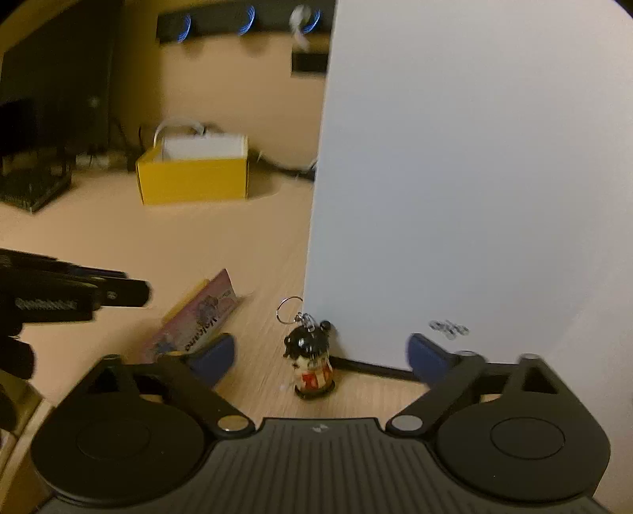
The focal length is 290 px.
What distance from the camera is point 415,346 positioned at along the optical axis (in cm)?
11.0

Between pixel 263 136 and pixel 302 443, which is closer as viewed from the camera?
pixel 302 443

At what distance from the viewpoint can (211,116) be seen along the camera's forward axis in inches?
22.00

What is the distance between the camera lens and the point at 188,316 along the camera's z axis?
9.06 inches

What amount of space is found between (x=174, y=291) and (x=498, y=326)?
0.309 meters

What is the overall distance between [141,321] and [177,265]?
0.313 feet

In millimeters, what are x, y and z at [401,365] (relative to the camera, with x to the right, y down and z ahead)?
(70, 78, 215)

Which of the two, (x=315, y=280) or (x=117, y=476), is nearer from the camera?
(x=117, y=476)

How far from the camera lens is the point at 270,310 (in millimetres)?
286

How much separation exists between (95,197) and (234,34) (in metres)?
0.445

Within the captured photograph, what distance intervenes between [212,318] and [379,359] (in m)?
0.152

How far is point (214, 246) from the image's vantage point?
0.364 metres

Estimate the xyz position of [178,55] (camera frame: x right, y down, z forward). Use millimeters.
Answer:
(-300, -472, 476)

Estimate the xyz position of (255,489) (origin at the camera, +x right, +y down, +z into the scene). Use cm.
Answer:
(-1.0, 3.7, 3.8)

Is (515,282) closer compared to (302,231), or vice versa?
(515,282)

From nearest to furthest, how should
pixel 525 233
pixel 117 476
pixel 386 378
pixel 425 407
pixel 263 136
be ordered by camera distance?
pixel 117 476 → pixel 425 407 → pixel 525 233 → pixel 386 378 → pixel 263 136

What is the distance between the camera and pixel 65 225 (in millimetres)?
384

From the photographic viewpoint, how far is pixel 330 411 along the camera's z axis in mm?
200

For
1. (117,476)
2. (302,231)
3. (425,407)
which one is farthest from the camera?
(302,231)

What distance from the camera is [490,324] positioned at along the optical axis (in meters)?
0.183

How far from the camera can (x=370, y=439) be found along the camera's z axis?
51mm

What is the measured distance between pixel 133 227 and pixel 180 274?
0.533 feet

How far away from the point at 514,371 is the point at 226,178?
47.0cm
